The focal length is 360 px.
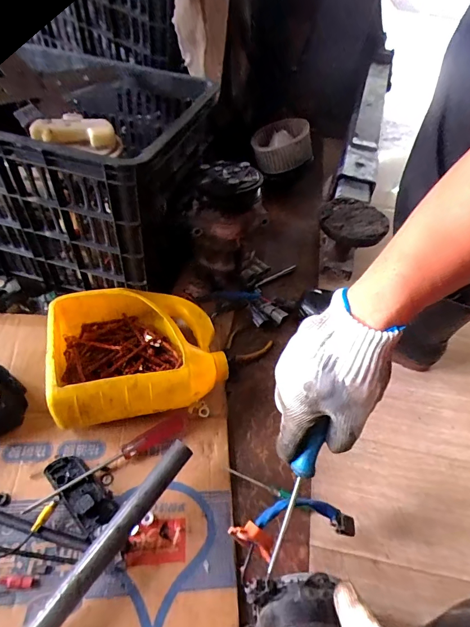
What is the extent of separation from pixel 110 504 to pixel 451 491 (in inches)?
17.28

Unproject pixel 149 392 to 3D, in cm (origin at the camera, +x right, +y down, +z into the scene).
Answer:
(-10.4, 9.6, 44.4)

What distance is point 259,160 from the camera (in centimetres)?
101.4

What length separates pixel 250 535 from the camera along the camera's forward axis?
342mm

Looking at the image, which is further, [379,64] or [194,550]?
[379,64]

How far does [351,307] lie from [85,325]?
427 millimetres

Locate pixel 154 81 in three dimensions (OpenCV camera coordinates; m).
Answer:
(-0.144, -0.412, 0.646)

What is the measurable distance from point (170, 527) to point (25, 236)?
1.515 feet

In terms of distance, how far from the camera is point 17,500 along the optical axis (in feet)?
1.38

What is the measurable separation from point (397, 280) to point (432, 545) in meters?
0.37

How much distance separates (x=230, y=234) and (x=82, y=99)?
0.36m

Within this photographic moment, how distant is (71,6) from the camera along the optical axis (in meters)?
0.66

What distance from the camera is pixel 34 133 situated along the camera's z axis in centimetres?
47.0

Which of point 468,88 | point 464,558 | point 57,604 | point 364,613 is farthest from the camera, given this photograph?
point 464,558

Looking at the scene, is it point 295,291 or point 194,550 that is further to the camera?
point 295,291

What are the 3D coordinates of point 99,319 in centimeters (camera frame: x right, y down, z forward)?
(-21.1, 1.0, 56.4)

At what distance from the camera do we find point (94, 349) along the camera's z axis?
20.60 inches

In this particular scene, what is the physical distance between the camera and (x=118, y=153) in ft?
1.62

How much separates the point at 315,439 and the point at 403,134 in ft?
4.75

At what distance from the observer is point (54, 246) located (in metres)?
0.57

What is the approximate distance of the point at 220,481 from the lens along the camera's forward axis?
45.3 centimetres

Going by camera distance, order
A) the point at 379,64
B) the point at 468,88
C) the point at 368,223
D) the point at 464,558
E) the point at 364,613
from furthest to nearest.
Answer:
1. the point at 379,64
2. the point at 368,223
3. the point at 464,558
4. the point at 468,88
5. the point at 364,613

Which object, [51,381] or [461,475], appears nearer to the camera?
[51,381]
